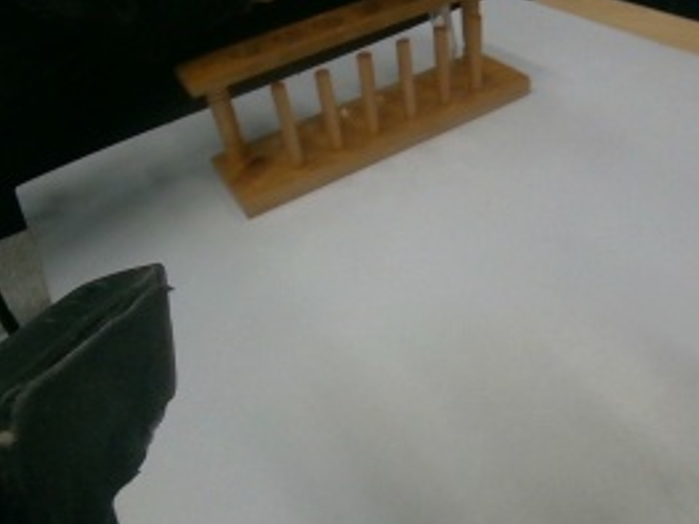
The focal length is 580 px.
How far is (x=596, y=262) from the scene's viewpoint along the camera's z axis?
0.304m

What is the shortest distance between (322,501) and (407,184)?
0.703 feet

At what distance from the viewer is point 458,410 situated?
0.254m

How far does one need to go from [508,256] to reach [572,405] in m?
0.098

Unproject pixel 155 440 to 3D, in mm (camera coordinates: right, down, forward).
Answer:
(-88, 81, 270)

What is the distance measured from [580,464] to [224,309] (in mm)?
197

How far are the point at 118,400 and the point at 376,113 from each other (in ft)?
1.133

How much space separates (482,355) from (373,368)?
5.3 centimetres

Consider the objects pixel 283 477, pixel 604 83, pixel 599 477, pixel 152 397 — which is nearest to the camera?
pixel 152 397

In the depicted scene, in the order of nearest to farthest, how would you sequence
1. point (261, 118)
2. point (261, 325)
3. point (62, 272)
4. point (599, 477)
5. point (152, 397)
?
point (152, 397) → point (599, 477) → point (261, 325) → point (62, 272) → point (261, 118)

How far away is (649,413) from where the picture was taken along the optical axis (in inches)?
9.33

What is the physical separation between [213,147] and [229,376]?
0.228m

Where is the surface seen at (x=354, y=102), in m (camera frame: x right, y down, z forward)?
(0.005, -0.122, 0.440)

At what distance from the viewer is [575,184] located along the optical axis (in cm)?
35.3

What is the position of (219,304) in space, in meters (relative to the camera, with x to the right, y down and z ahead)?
(-0.072, 0.024, 0.330)

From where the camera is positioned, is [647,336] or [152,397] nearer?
[152,397]

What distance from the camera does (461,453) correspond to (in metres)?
0.240

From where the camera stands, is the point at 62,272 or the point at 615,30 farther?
the point at 615,30

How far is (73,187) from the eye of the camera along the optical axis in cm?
45.0

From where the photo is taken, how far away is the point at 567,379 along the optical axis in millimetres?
256

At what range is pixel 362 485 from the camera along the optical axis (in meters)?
0.237

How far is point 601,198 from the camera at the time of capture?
0.339 metres

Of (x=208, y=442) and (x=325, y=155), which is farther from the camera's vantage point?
(x=325, y=155)
